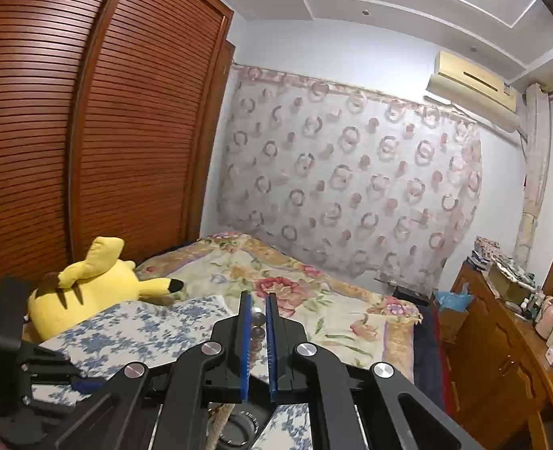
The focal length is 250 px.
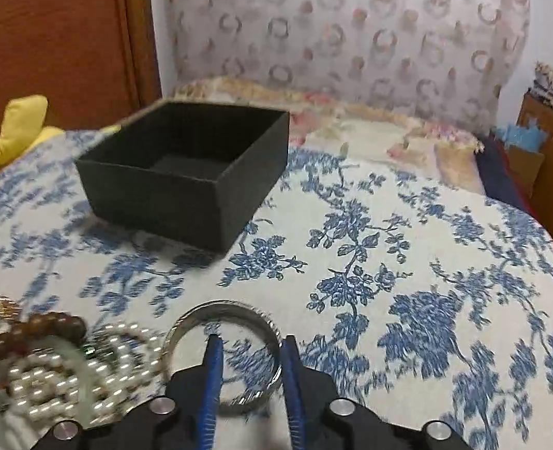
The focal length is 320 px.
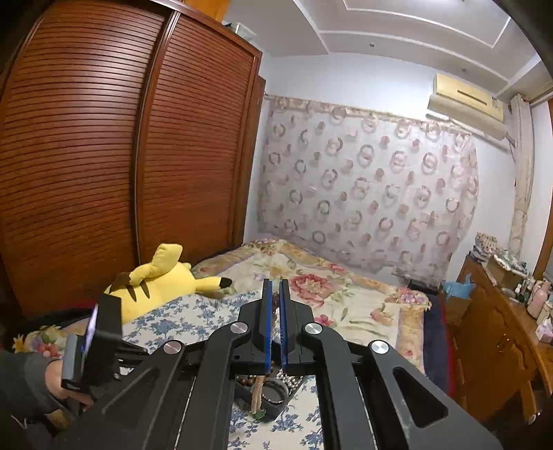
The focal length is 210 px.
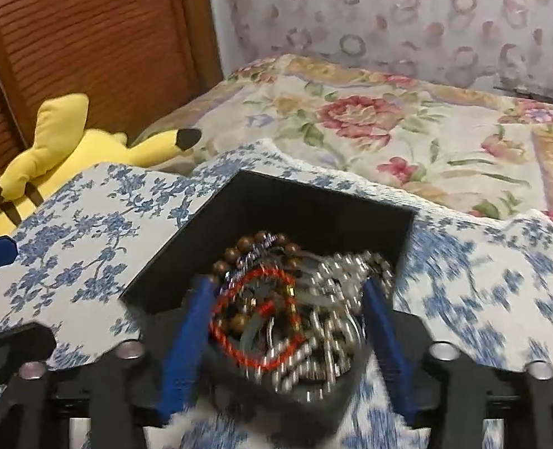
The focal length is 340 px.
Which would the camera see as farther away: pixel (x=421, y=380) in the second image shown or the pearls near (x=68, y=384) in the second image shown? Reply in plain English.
Pixel (x=421, y=380) in the second image shown is the farther one.
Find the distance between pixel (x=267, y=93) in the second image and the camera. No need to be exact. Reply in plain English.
1.3 m, roughly.
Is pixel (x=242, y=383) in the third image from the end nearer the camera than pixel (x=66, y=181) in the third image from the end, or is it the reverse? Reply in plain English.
Pixel (x=242, y=383) in the third image from the end is closest.
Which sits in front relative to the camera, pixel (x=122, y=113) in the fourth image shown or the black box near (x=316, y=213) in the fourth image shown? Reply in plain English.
the black box near (x=316, y=213) in the fourth image shown
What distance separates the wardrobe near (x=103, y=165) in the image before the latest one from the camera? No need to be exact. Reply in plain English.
It's roughly 0.6 m from the lens.
